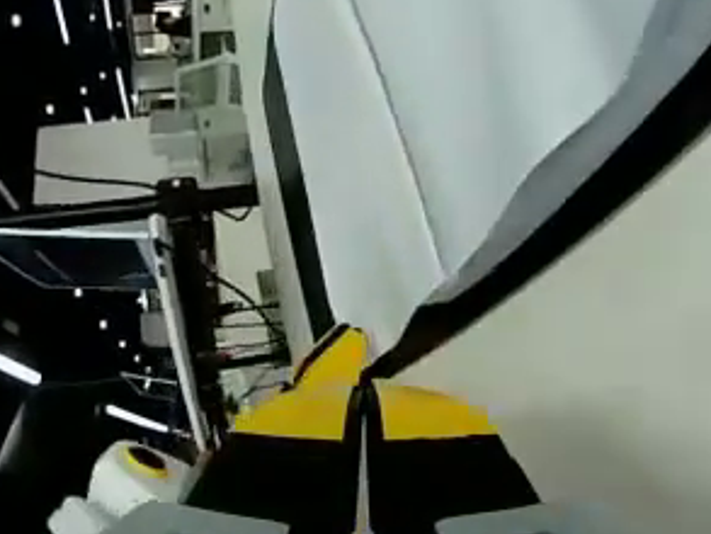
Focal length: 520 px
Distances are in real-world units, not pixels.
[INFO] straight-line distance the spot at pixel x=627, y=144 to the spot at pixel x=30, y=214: 61 centimetres.
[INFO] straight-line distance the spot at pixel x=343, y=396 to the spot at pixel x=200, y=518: 5 centimetres.
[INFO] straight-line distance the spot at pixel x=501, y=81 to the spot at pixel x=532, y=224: 3 centimetres.
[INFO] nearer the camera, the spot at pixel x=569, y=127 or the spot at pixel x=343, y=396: The spot at pixel x=569, y=127.
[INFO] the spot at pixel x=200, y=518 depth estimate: 6 centimetres.
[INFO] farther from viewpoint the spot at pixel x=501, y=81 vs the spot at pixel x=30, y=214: The spot at pixel x=30, y=214.
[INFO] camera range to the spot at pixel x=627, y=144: 9 centimetres.
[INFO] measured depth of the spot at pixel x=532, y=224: 11 centimetres.
